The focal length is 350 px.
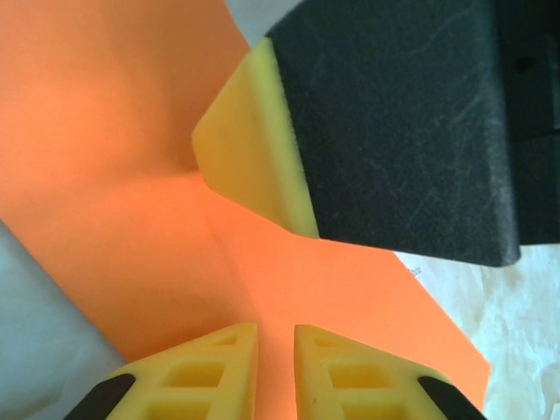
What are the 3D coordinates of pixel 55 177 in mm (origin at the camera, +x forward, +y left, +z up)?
(78, 52, 7)

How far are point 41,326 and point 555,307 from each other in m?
0.330

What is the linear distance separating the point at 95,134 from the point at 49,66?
0.059ft

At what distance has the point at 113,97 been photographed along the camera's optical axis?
0.089m

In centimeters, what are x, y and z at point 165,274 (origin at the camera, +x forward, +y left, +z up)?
(9.0, 3.0, -1.7)

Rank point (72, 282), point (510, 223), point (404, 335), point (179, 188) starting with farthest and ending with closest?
point (404, 335) → point (179, 188) → point (72, 282) → point (510, 223)

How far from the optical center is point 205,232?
9.9 centimetres

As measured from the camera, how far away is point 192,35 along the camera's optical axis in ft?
0.356

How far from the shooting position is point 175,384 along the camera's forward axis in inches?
2.75

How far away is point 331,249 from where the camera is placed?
5.08 inches

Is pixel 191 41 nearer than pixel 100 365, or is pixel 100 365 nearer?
pixel 100 365

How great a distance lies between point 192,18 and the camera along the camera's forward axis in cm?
10.9

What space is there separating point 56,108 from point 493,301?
0.231 meters

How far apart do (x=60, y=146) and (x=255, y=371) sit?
0.073 m

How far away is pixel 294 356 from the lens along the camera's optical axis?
9.5cm

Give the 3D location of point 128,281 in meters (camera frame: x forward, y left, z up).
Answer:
(0.084, 0.037, -0.017)

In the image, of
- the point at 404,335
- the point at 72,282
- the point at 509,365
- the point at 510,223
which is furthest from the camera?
the point at 509,365

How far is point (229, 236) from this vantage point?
104 mm

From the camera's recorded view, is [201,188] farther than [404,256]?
No

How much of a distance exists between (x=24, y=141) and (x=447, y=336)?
18.2 centimetres

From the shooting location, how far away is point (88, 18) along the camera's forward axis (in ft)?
0.291

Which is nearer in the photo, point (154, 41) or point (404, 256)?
point (154, 41)
